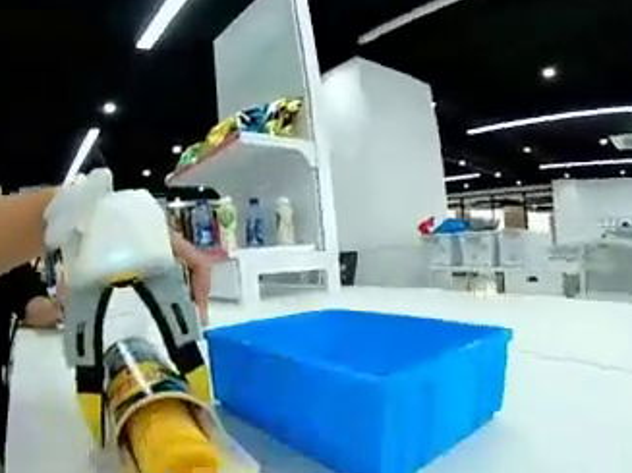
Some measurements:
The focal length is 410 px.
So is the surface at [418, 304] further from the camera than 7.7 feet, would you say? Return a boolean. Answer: false
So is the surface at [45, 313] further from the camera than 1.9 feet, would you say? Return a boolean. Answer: true
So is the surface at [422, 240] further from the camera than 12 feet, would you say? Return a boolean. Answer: false
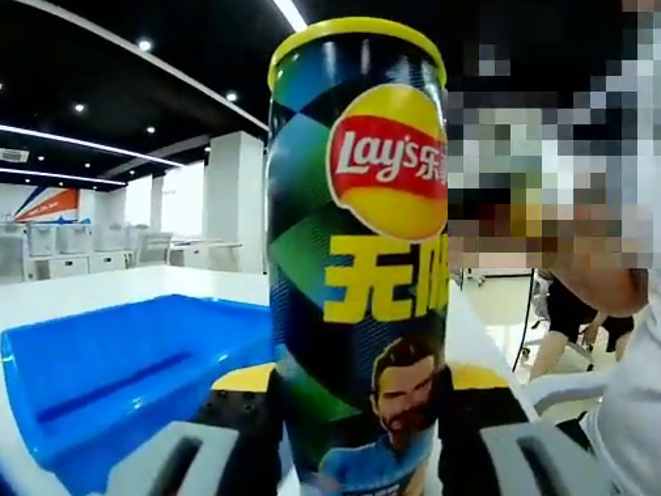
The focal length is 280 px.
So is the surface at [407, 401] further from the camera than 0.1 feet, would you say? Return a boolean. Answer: true
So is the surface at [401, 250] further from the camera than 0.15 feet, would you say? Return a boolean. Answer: true
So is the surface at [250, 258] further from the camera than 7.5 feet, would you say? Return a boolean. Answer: true
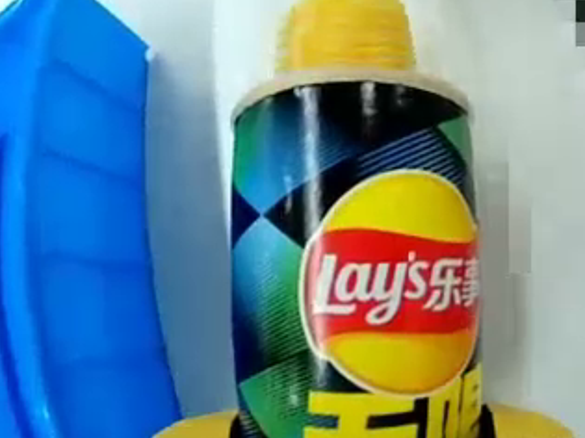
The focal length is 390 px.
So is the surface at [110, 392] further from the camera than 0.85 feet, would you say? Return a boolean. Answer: false
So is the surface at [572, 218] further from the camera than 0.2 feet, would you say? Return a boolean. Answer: true
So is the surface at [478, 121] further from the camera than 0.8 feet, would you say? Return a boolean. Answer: false
